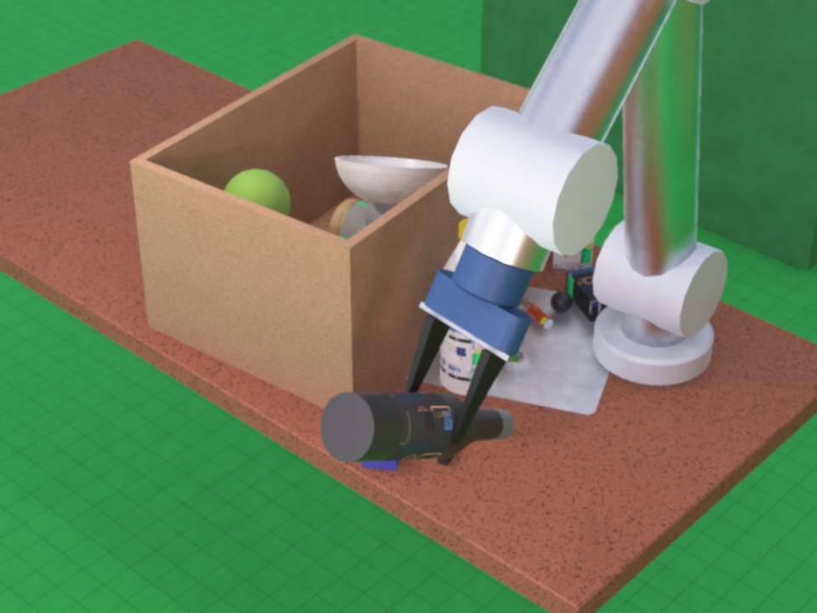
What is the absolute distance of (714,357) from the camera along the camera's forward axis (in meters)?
1.77

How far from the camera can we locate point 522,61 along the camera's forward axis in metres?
3.34

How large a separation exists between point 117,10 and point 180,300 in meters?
2.50

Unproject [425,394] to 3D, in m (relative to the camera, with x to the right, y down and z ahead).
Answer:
(0.016, 0.079, 1.402)

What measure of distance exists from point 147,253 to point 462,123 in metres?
0.42

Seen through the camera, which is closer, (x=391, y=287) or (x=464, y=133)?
(x=464, y=133)

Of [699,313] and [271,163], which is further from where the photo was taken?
[271,163]

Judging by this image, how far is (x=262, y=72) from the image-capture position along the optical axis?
378.9cm

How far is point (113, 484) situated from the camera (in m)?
2.55

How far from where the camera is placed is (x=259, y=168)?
1.87 m

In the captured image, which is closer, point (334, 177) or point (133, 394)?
point (334, 177)

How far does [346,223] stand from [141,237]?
26.8 centimetres

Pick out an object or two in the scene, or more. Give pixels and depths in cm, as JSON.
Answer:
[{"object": "bowl", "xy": [385, 178], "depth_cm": 173.2}, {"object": "battery", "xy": [536, 313], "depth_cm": 181.8}]

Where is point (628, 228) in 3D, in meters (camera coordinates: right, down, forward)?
(0.233, -0.082, 1.654)

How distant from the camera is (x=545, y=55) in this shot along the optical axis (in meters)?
3.29

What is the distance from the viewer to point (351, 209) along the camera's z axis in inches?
74.73

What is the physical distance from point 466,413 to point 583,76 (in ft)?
1.02

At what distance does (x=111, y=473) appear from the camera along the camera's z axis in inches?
101.24
